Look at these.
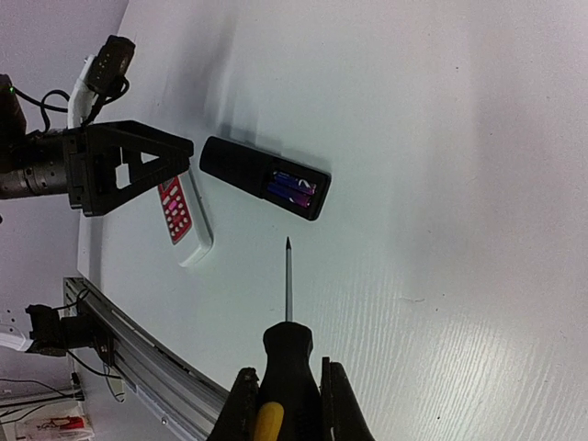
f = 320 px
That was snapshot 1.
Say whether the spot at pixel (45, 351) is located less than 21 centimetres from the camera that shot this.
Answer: No.
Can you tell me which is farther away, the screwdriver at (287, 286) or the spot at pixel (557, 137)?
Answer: The screwdriver at (287, 286).
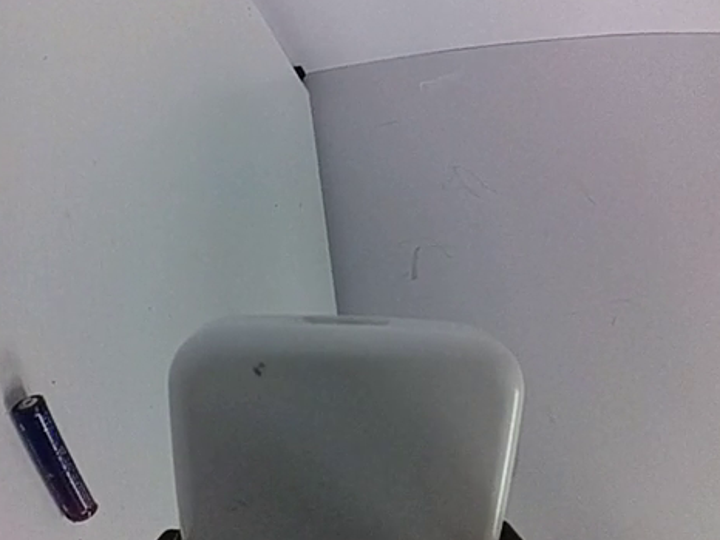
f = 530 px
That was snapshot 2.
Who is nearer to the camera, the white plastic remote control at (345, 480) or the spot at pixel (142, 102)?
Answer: The white plastic remote control at (345, 480).
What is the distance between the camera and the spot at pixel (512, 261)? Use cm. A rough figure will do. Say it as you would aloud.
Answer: Seventy-one centimetres.
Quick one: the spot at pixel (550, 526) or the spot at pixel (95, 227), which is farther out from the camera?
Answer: The spot at pixel (550, 526).
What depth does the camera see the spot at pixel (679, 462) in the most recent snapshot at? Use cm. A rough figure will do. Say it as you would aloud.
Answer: Sixty-five centimetres.
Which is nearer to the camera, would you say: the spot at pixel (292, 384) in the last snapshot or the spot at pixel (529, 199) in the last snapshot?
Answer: The spot at pixel (292, 384) in the last snapshot.
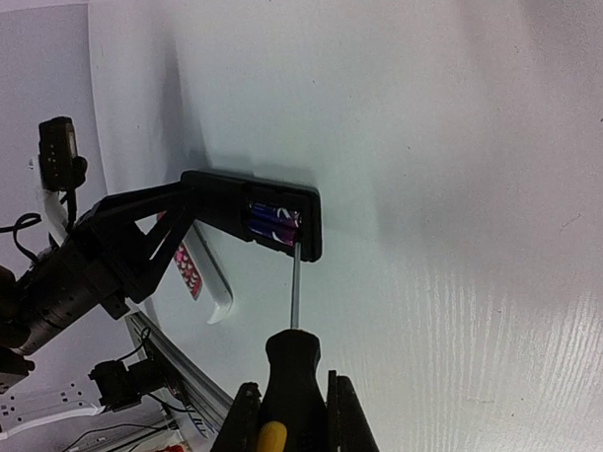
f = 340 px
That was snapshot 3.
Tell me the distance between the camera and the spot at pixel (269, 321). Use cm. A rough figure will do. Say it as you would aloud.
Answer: Twenty-four centimetres.
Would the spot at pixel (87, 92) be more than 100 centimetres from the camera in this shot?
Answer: No.
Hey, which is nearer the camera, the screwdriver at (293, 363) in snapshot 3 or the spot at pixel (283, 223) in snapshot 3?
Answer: The screwdriver at (293, 363) in snapshot 3.
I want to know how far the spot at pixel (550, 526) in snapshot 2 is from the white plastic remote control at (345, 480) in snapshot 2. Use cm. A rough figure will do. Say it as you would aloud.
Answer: Seventy-five centimetres.
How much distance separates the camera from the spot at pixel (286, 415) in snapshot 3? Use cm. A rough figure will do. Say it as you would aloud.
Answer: Seven centimetres.
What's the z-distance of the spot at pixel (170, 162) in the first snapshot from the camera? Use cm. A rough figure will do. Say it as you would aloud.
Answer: Twenty-two centimetres.
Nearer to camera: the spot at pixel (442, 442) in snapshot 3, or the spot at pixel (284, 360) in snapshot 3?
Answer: The spot at pixel (284, 360) in snapshot 3.
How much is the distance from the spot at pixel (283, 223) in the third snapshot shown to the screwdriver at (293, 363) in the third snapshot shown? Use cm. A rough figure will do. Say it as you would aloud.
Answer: Ten centimetres.
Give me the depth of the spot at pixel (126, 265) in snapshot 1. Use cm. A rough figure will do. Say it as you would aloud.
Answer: Forty-five centimetres.
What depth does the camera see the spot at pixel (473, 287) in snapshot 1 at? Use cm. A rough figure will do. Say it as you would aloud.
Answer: Seventeen centimetres.
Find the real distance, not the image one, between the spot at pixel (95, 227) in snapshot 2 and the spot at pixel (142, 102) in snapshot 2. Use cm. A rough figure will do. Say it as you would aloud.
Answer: Eight centimetres.
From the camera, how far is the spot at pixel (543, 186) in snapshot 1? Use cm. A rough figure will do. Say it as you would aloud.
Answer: Fifteen centimetres.
